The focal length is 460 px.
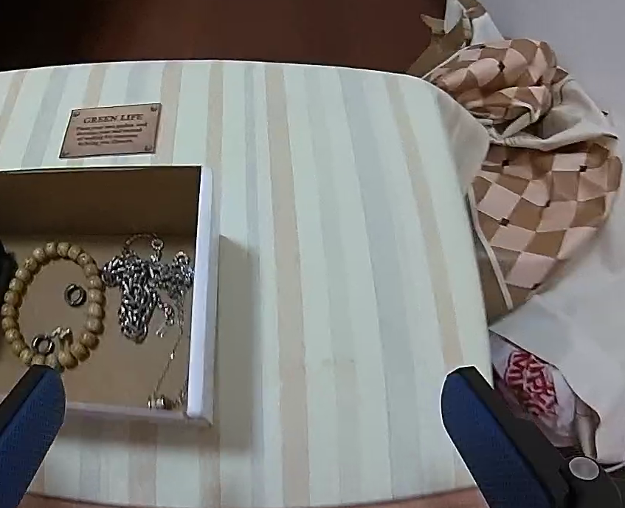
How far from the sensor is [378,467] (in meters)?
0.230

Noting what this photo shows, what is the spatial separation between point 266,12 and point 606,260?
3.213 ft

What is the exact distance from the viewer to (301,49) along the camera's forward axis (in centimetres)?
101.9

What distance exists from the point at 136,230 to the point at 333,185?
0.133m

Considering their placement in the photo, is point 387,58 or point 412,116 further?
point 387,58

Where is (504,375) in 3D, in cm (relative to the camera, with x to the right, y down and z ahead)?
(27.6, 17.1, 59.3)

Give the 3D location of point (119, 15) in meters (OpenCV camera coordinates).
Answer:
(-0.505, -0.646, 1.026)

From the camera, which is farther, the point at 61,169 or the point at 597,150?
the point at 597,150

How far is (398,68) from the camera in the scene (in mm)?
1033

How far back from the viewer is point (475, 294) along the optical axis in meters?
0.284

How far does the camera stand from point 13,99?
0.310 metres

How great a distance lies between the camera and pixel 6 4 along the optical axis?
1030mm

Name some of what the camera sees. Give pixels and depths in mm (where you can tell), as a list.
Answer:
- brown plaque (109, 131): 305 mm
- open cardboard box (207, 285): 189 mm
- checked fabric (528, 157): 657 mm
- wooden bead bracelet (53, 303)

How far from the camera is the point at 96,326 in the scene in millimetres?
238

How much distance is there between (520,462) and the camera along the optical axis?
3.00 inches

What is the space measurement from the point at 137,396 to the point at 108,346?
0.112ft

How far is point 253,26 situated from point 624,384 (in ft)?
3.574

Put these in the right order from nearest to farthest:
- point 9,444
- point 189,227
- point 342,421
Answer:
point 9,444 < point 342,421 < point 189,227
